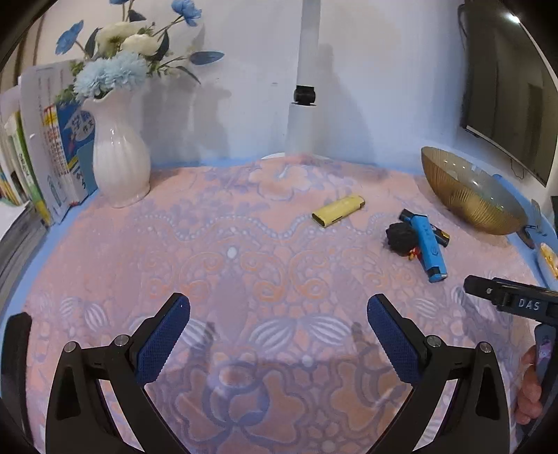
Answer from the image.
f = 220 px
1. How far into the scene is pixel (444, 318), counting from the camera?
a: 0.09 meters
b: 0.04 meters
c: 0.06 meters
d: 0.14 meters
d: 0.14 meters
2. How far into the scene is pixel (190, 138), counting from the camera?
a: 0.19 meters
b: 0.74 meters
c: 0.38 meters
c: 0.38 meters
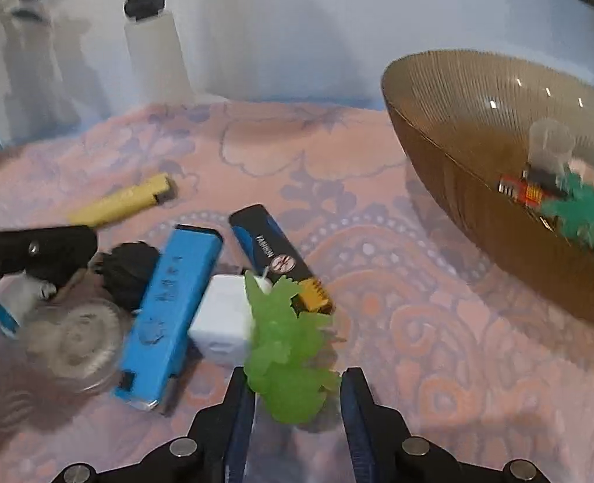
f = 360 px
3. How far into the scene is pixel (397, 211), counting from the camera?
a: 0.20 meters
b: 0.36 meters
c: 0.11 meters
a: 0.20 meters
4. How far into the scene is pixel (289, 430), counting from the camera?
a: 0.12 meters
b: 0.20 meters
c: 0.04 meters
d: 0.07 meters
a: 0.12 meters
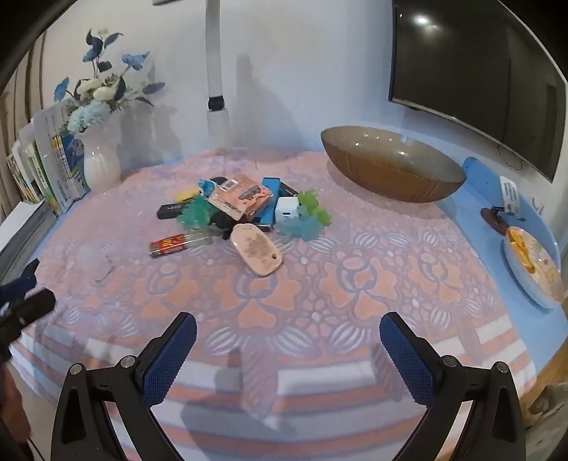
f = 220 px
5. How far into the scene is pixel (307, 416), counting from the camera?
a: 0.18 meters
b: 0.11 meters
b: 0.11 meters
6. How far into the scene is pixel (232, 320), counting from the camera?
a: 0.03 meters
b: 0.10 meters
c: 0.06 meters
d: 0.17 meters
d: 0.17 meters
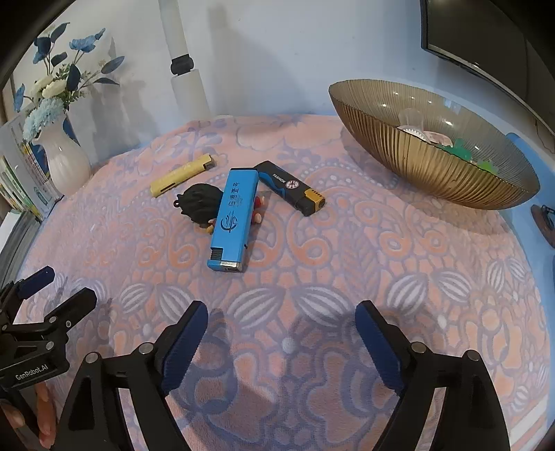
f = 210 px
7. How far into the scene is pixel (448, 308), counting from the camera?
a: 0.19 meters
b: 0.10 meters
b: 0.10 meters
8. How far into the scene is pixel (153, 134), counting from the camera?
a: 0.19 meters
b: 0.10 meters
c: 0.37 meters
c: 0.37 meters
